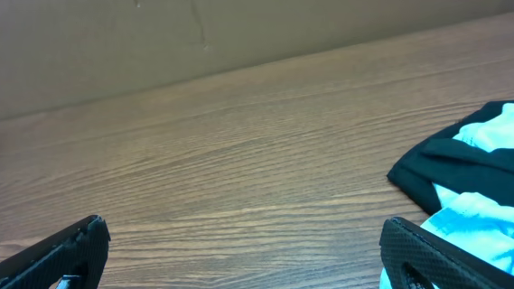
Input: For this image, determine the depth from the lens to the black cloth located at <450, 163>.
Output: 273 millimeters
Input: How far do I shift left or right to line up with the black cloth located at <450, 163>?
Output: Right by 193 millimeters
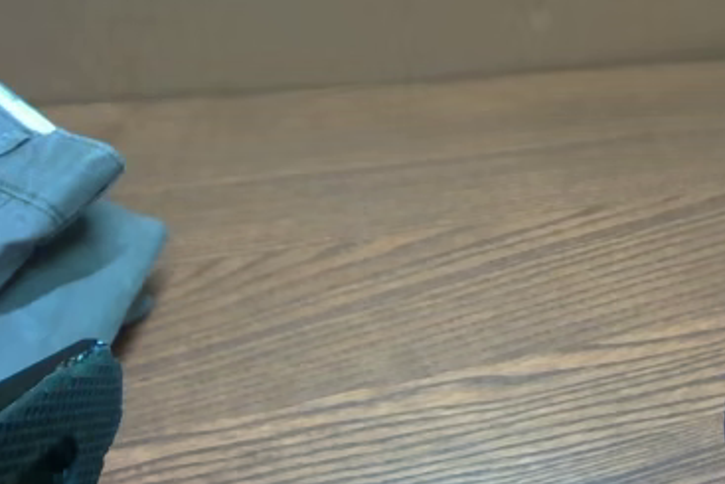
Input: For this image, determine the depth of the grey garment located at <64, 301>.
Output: 286 millimeters
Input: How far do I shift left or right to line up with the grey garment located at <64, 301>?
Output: Left by 163 millimeters
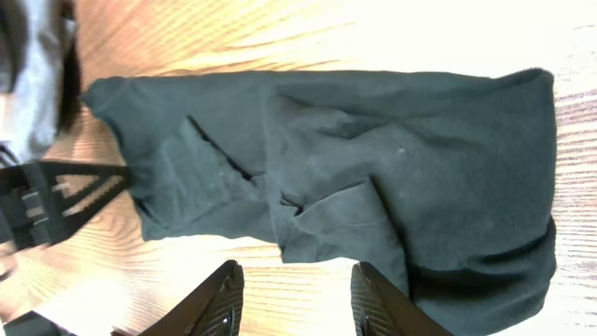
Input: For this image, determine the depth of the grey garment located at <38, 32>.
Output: 332 millimeters
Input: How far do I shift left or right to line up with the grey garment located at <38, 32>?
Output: Left by 286 millimeters
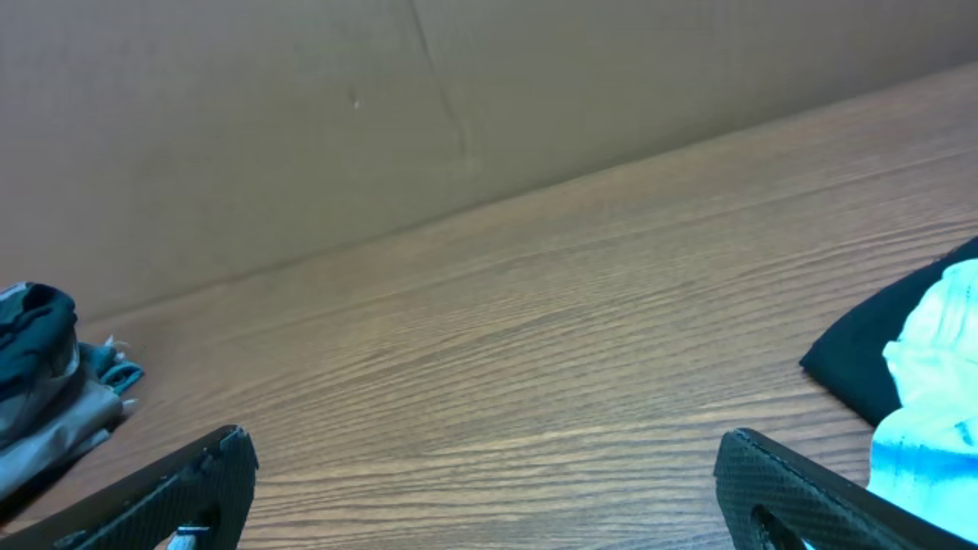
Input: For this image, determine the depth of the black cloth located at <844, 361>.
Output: 264 millimeters
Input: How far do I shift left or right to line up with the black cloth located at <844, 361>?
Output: Right by 193 millimeters
